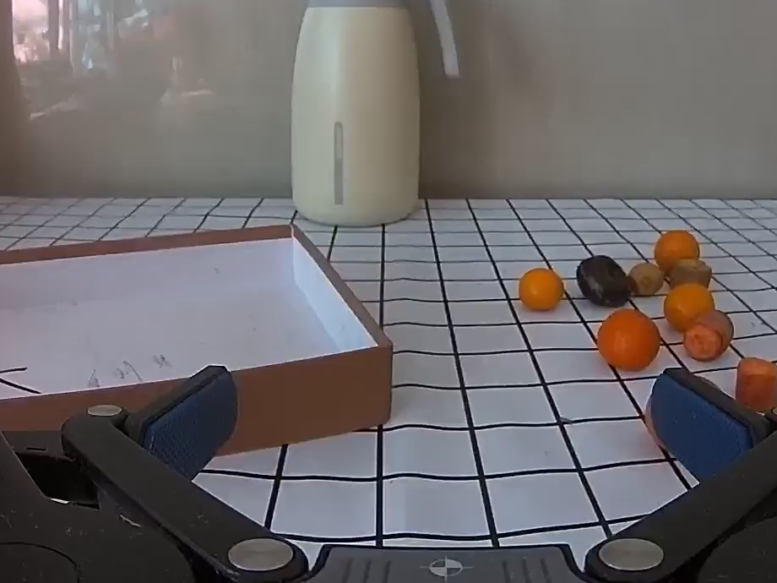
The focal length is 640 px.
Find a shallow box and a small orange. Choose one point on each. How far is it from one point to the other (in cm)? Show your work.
Shallow box: pixel (35, 336), depth: about 36.1 cm
Small orange: pixel (627, 336), depth: about 36.4 cm
Offset in the image plane: about 38.7 cm
Depth offset = 36.4 - 36.1 = 0.3 cm
Distance = sqrt(offset in the image plane^2 + depth offset^2) = sqrt(38.7^2 + 0.3^2) = 38.7 cm
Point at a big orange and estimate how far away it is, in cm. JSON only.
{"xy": [679, 244], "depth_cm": 51.0}
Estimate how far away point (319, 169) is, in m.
0.609
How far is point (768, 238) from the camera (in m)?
0.625
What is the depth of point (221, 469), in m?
0.270
